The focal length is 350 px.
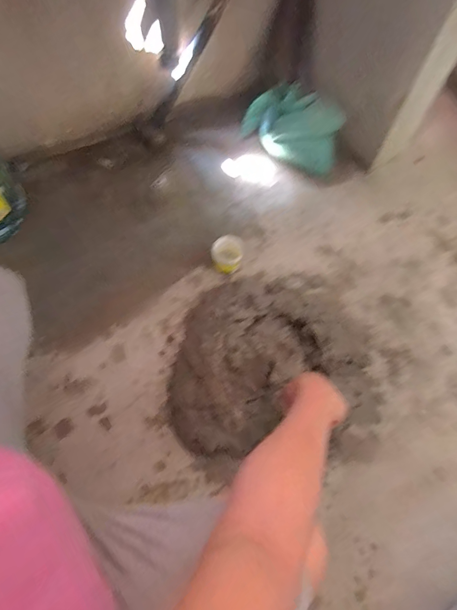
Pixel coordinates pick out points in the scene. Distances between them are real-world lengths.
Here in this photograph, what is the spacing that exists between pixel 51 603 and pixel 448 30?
1.16 meters

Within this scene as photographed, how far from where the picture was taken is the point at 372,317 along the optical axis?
910mm

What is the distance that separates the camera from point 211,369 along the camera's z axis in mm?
783

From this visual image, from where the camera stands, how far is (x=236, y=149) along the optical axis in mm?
1197

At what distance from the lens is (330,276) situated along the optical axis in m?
0.97

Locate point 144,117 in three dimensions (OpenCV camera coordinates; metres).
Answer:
(-0.282, -0.629, 1.170)

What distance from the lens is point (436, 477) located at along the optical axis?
0.76 meters

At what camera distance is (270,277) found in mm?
966

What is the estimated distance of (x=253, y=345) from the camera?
2.647ft

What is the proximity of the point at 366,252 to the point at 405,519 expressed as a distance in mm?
663

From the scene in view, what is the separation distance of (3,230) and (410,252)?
115.3cm

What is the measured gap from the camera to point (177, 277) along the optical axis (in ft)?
3.13

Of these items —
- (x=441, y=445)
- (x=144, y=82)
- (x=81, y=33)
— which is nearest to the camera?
(x=441, y=445)

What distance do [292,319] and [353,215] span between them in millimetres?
438

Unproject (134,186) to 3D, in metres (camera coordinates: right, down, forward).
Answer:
(-0.304, -0.381, 1.119)

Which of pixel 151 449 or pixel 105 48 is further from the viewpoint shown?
pixel 105 48

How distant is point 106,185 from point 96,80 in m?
0.30

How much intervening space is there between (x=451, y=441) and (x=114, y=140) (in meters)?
1.30

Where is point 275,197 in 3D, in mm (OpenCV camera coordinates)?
(149, -337, 1093)

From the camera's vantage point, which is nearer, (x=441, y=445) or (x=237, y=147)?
(x=441, y=445)

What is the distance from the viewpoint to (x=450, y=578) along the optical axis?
67.5 cm

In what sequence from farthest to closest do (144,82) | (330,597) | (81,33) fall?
(144,82) → (81,33) → (330,597)
